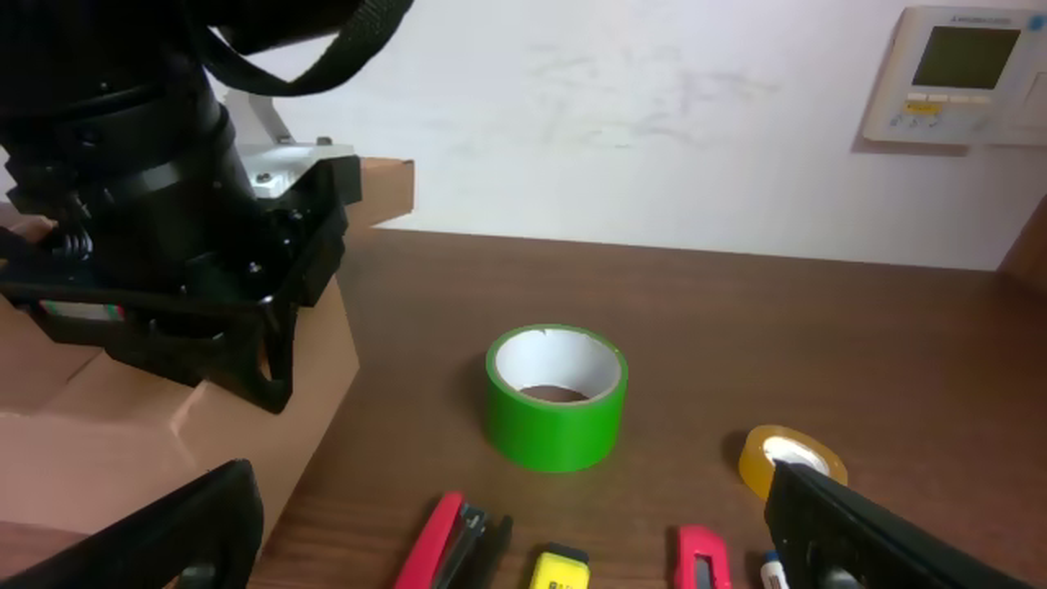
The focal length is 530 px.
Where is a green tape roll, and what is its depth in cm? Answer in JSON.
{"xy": [553, 436], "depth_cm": 30.3}
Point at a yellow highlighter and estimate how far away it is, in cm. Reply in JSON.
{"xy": [565, 565], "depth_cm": 25.1}
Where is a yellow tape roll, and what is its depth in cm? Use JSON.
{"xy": [776, 442], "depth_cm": 32.6}
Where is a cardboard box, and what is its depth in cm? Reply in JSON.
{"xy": [115, 434], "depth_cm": 19.8}
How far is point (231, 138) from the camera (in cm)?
17.4
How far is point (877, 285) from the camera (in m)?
0.574
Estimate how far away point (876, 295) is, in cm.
55.4
